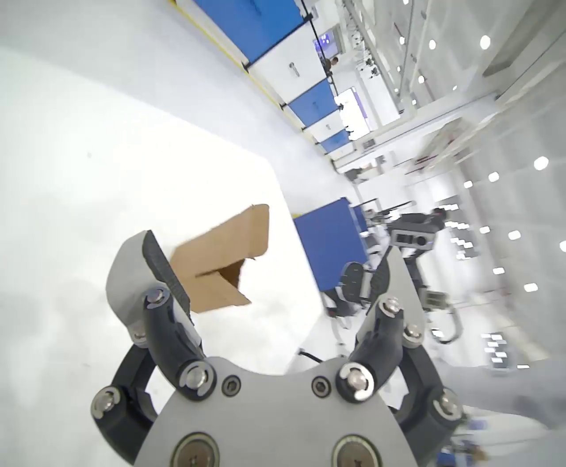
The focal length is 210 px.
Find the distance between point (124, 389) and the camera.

2.8 inches or so.

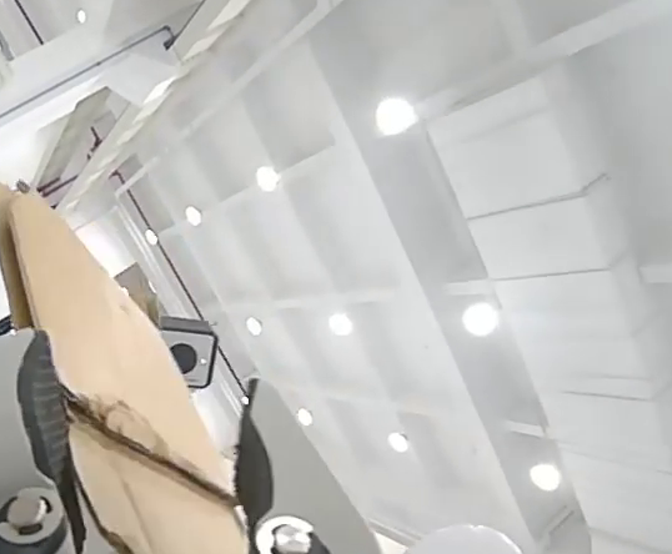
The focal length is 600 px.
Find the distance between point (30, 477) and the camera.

3.3 inches or so.

